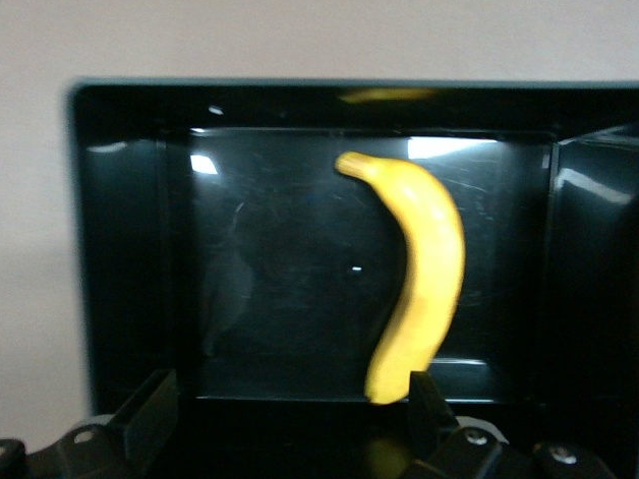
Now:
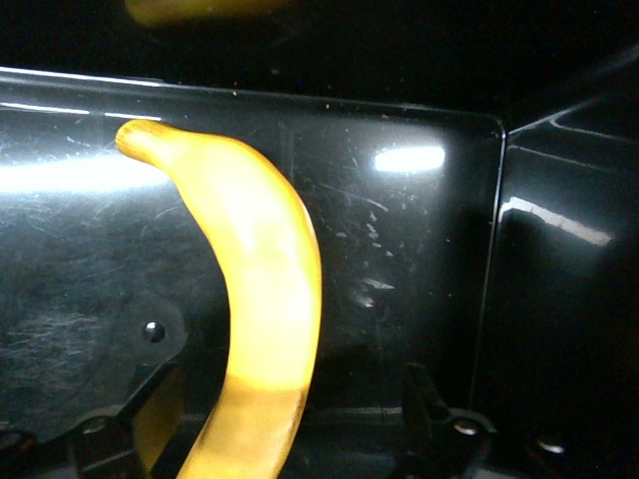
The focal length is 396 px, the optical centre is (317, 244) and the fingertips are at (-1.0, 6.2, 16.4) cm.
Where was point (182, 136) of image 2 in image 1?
[379, 162]
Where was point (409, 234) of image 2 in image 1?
[501, 205]
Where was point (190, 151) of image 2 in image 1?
[386, 170]
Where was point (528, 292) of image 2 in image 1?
[577, 233]
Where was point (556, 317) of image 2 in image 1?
[595, 249]
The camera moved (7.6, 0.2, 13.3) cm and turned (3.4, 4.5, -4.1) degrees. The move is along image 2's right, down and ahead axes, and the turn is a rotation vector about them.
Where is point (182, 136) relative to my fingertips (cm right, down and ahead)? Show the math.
Same point in image 1: (379, 162)
Lens distortion: small
Corrected for the turn = (379, 162) rotated by (-3.4, -4.5, 4.1) degrees = (352, 190)
Disparity in x = 352 - 182 = 170 px
Pixels from centre = 352 - 317 = 35 px
Depth = (focal length · move right - pixels from centre · move ahead) / disparity = (396 · 7.6 - 35 · 13.3) / 170 = (3009.6 - 465.5) / 170 = 2544.1 / 170 = 15.0 cm
Right of the camera = (x - centre x) · depth / focal length = (182 - 317) · 15.0 / 396 = -5.1 cm
Down from the camera = (y - centre y) · depth / focal length = (136 - 244) · 15.0 / 396 = -4.1 cm
Offset = (right, down, depth) - fingertips = (-5.1, -4.1, 15.0) - (-1.0, 6.2, 16.4) = (-4.1, -10.3, -1.4) cm
Is that point where the fingertips would close? no
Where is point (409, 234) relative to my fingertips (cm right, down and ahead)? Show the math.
Same point in image 1: (501, 205)
Lens distortion: small
Corrected for the turn = (501, 205) rotated by (-3.4, -4.5, 4.1) degrees = (465, 241)
Disparity in x = 465 - 409 = 56 px
Pixels from centre = 465 - 317 = 148 px
Depth = (focal length · move right - pixels from centre · move ahead) / disparity = (396 · 7.6 - 148 · 13.3) / 56 = (3009.6 - 1968.4) / 56 = 1041.2 / 56 = 18.6 cm
Right of the camera = (x - centre x) · depth / focal length = (409 - 317) · 18.6 / 396 = 4.3 cm
Down from the camera = (y - centre y) · depth / focal length = (234 - 244) · 18.6 / 396 = -0.5 cm
Offset = (right, down, depth) - fingertips = (4.3, -0.5, 18.6) - (-1.0, 6.2, 16.4) = (5.3, -6.7, 2.2) cm
Is that point where the fingertips would close? no
